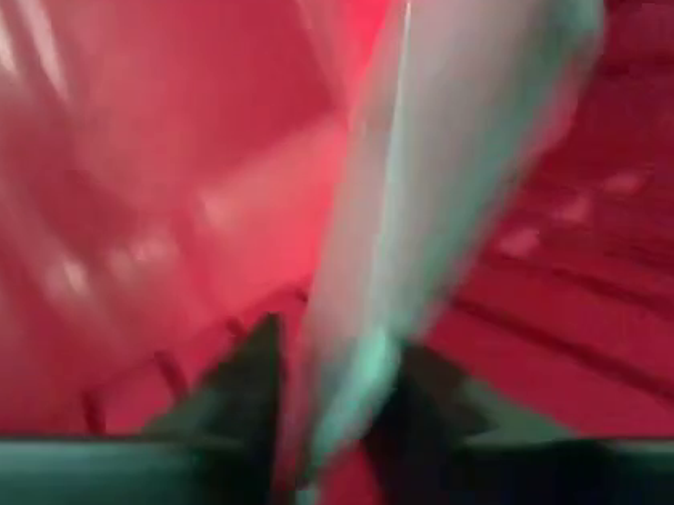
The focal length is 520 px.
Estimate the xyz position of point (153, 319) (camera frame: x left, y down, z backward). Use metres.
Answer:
(0.076, 0.028, -0.208)

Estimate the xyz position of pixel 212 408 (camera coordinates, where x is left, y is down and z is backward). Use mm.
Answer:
(16, 19, -64)

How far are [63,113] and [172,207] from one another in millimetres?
53

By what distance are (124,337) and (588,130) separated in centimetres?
23.0

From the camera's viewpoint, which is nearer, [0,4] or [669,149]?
[0,4]

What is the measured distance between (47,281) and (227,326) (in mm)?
75

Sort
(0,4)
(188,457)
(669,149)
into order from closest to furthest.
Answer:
1. (188,457)
2. (0,4)
3. (669,149)

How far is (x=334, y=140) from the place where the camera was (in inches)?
9.32

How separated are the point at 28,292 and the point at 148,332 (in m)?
0.05

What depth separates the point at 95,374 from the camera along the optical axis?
0.20 metres

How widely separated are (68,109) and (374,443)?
0.526 ft

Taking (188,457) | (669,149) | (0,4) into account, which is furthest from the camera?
(669,149)

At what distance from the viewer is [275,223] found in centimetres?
22.8

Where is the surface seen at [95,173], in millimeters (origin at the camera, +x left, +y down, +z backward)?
(91, -30, -185)

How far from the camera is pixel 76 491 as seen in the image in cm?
3.3

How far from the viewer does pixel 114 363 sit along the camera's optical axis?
20.4 cm

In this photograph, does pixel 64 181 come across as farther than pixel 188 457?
Yes

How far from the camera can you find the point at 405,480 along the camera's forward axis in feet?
0.24

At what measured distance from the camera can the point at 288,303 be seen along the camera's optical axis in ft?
0.76

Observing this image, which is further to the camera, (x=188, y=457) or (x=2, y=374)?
(x=2, y=374)

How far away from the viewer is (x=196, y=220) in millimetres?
208

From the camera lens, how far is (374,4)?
0.23 metres

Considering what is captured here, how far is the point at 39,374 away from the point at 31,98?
10.4 centimetres
